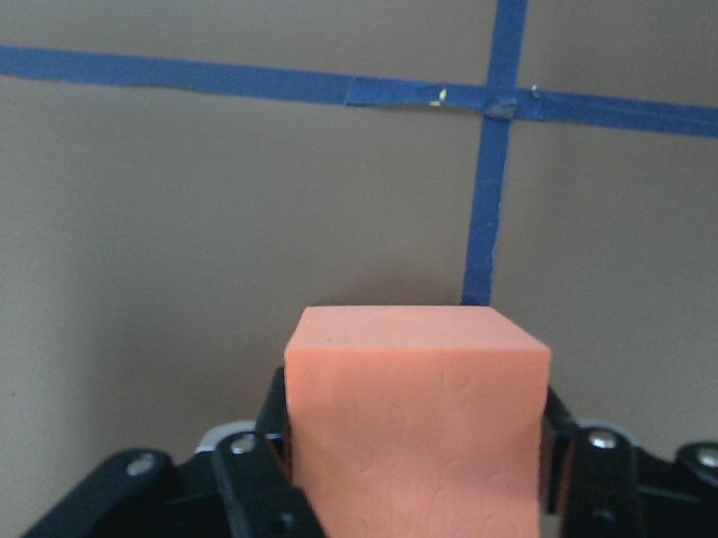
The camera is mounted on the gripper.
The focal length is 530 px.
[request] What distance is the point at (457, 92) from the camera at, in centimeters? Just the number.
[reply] 17.6
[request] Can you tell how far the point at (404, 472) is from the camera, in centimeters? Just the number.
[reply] 12.4
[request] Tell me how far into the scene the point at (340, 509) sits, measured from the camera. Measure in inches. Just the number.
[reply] 4.9
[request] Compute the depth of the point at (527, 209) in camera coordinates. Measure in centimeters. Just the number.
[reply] 18.1
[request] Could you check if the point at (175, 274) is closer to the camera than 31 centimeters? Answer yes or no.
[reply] yes
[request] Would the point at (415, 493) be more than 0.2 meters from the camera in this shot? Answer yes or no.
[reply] no
